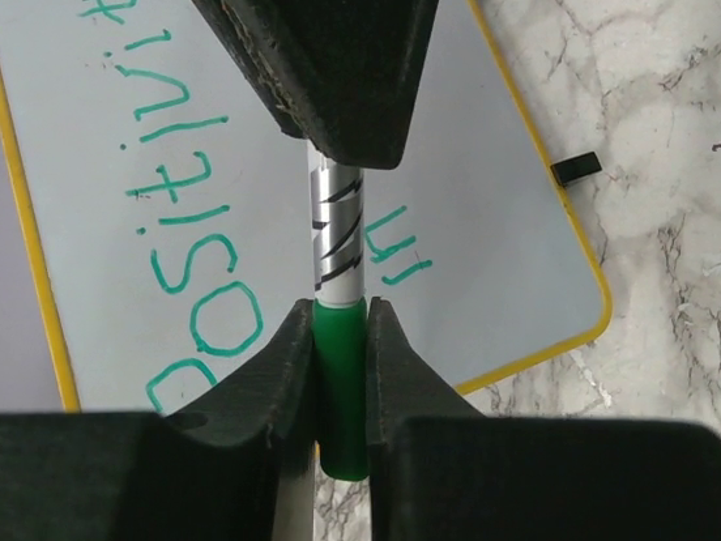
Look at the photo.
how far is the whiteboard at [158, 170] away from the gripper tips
Approx. 6.4 in.

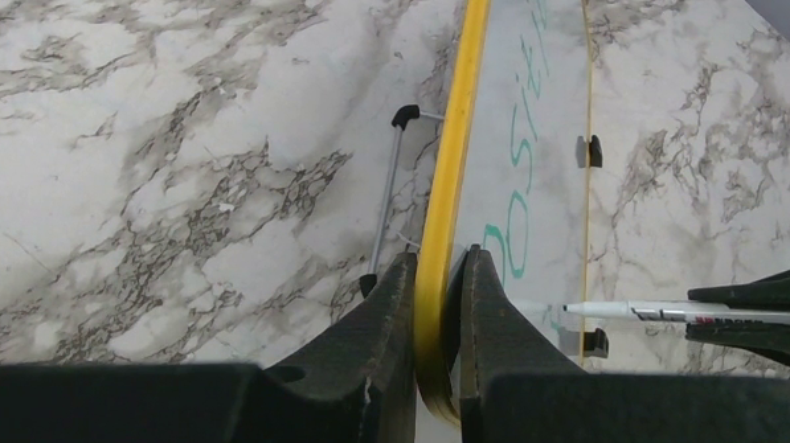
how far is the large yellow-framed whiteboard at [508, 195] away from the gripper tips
Approx. 1.9 in.

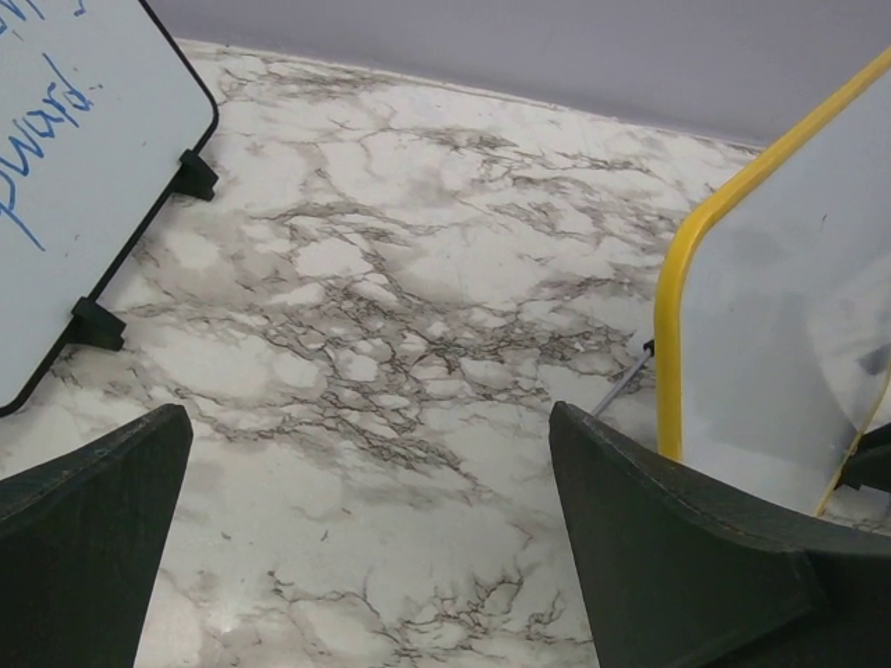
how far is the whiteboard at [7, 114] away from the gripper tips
Approx. 12.6 in.

